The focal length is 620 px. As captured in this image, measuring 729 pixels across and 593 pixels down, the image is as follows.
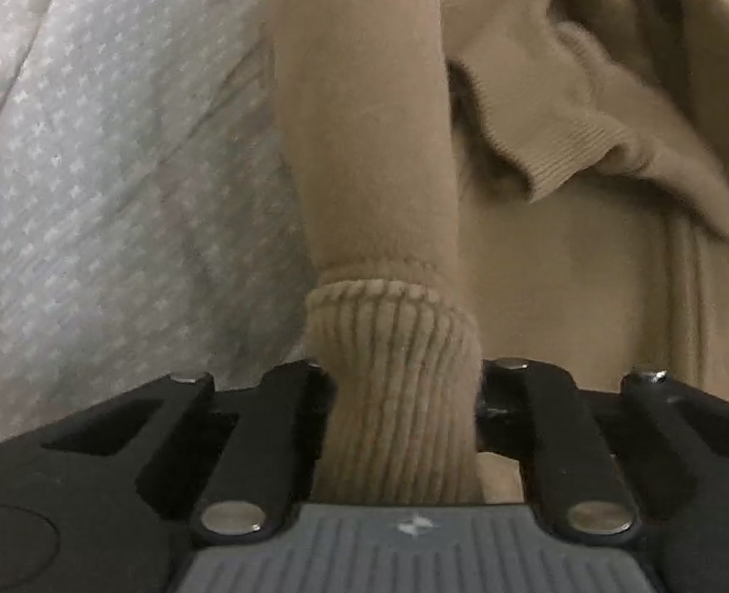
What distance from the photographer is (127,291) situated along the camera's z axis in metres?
0.174

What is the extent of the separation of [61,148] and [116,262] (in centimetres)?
3.7

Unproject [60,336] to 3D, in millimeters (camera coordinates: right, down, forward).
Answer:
(-85, 14, 161)

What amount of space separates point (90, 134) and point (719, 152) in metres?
0.289

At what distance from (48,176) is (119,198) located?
0.023 metres

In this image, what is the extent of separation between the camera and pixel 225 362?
0.626 feet

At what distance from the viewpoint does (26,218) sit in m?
0.159

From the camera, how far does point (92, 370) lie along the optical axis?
165mm

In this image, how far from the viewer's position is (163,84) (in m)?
0.181

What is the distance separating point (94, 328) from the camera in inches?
6.59

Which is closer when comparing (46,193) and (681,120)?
(46,193)

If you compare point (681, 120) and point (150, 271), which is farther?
point (681, 120)

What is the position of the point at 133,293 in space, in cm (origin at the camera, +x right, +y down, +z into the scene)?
(-6.7, 0.1, 17.5)

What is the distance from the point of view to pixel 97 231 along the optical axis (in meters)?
0.170

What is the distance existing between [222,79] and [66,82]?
0.052m

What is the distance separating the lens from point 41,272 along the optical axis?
160 millimetres

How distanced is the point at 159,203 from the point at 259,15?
2.97 inches

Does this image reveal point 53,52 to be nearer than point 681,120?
Yes

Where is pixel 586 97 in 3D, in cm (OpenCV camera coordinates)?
(9.4, -8.3, 24.5)

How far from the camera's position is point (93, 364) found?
0.166 m

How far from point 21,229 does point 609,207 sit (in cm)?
23.9
